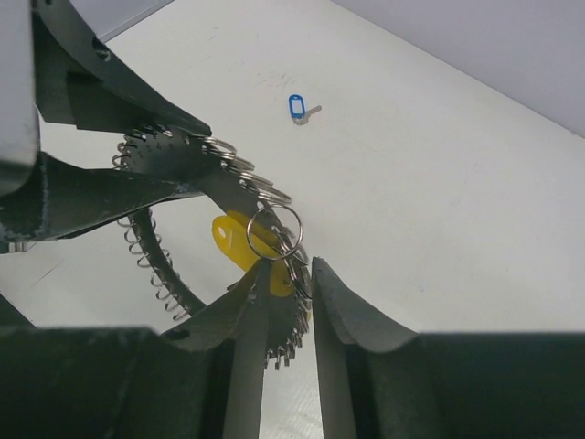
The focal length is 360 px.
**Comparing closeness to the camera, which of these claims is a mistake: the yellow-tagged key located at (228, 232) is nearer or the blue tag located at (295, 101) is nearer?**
the blue tag is nearer

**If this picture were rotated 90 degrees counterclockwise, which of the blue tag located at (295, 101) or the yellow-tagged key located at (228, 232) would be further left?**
the blue tag

